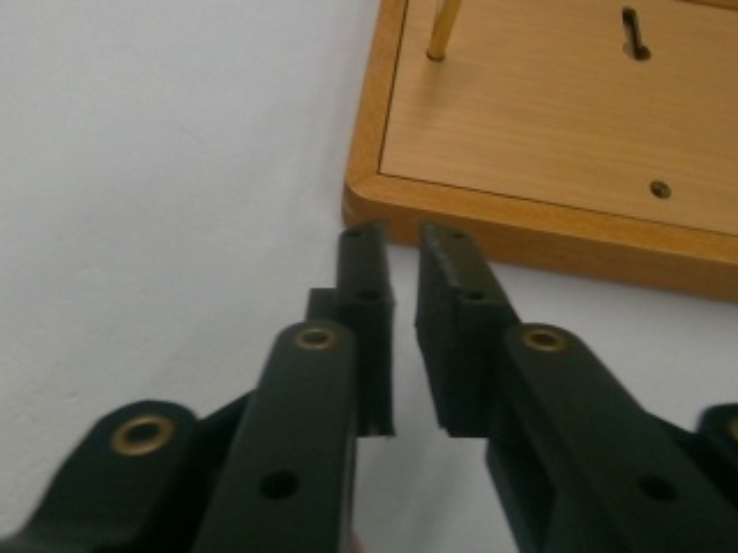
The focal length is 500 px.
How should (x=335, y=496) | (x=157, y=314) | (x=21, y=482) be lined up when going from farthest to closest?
(x=157, y=314) → (x=21, y=482) → (x=335, y=496)

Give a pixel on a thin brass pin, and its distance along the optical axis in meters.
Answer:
[443, 31], 0.151 meters

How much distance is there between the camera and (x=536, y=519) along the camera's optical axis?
0.213 ft

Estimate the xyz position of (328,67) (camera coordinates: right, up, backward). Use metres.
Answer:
(-0.015, 0.075, -0.180)

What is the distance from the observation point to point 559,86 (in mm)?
160

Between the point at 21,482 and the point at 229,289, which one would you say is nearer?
the point at 21,482

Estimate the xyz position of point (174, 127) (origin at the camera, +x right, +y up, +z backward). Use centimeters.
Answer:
(-6.3, 4.8, -16.1)

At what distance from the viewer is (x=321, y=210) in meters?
0.151

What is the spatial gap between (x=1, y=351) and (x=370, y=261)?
99mm

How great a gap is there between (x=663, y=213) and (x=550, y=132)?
3.8 centimetres

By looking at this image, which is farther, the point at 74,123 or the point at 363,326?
the point at 74,123

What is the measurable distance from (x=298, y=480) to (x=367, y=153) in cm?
10.0

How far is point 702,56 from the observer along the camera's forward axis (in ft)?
0.571

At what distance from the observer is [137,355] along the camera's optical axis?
12.5 cm

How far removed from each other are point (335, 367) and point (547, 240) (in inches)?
3.52

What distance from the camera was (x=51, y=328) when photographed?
0.413 ft

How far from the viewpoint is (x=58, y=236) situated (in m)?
0.138

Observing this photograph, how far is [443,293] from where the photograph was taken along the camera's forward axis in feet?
0.280

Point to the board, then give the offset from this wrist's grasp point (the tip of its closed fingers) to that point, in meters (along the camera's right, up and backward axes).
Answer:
(614, 127), offset (0.070, 0.040, -0.043)
